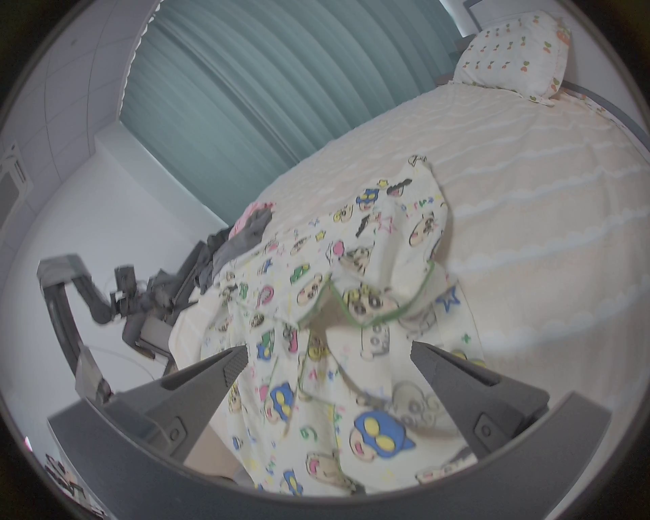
Estimate the distance from the camera to the point at (331, 166). [mm] 621 millimeters
Relative to the camera, is the point at (314, 189) farther off than the point at (266, 415)? Yes
Can you estimate how far the point at (331, 166) is from the point at (266, 415) in mm? 719 millimeters
From where the camera is, is the point at (249, 290) the more distant one compared to the point at (267, 386)? Yes
What's the z-distance of the point at (199, 123) from the camera in mm? 1277 millimeters
How far into the scene is the point at (456, 339), counting from the camera in mm? 115 millimeters
